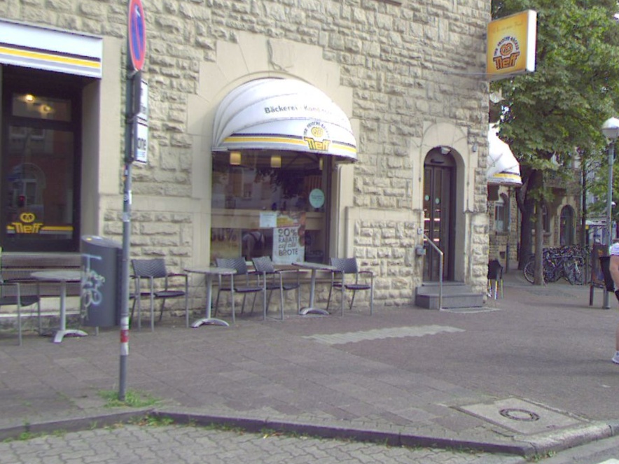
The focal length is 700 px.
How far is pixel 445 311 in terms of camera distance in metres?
11.5

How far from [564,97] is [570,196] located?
27961mm

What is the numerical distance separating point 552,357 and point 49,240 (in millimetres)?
6755

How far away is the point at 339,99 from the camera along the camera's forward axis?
11218 millimetres

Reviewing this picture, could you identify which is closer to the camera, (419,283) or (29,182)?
(419,283)

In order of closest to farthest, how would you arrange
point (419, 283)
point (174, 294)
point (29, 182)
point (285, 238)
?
point (174, 294), point (285, 238), point (419, 283), point (29, 182)

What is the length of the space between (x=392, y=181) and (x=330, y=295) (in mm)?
2265

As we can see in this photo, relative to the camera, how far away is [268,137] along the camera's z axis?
9489mm

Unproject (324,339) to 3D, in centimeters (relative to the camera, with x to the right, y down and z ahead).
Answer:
(19, 124, 834)

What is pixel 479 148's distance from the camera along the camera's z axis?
1293cm

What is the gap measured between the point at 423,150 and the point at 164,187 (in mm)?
4819

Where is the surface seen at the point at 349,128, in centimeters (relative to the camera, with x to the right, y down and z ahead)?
(58, -146, 1018)

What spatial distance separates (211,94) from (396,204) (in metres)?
3.73

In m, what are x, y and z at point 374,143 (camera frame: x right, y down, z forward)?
(1.09, -1.43, 11.58)

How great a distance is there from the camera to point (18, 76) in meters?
9.33

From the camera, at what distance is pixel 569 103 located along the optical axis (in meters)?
17.4

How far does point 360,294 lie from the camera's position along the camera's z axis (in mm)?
11452

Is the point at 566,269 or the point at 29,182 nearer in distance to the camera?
the point at 29,182

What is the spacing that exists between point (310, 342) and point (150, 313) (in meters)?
2.58

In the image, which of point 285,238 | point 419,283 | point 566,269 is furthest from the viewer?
point 566,269

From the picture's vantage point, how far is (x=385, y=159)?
11714 millimetres

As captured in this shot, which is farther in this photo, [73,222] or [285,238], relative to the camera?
[285,238]

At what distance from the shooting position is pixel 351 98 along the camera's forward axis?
1135cm
